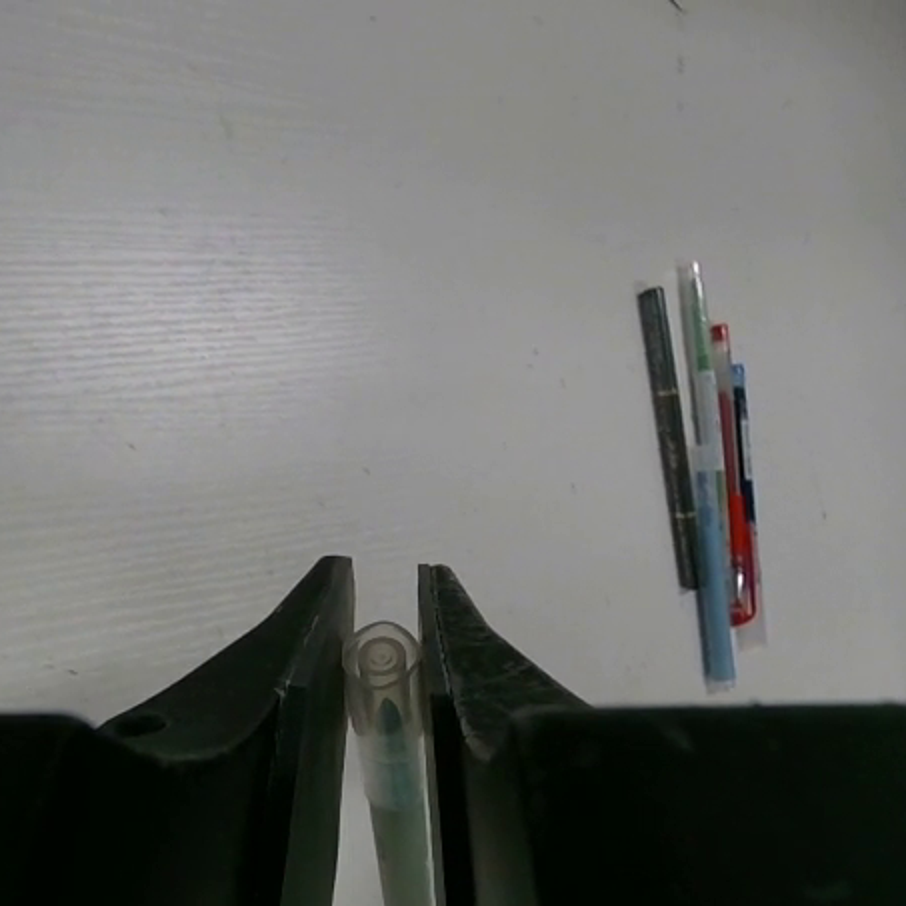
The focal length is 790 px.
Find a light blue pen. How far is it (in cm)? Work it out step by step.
Position in the image: (705, 459)
Opposite edges: (693, 262), (721, 689)
Apparent span = √((721 - 693)² + (689 - 262)²) = 428 px
True span ≈ 20.9 cm
Depth = focal length · true span / apparent span = 790 · 20.9 / 428 = 38.6 cm
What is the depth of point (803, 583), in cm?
42.3
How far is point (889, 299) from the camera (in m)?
0.486
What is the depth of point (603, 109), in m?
0.351
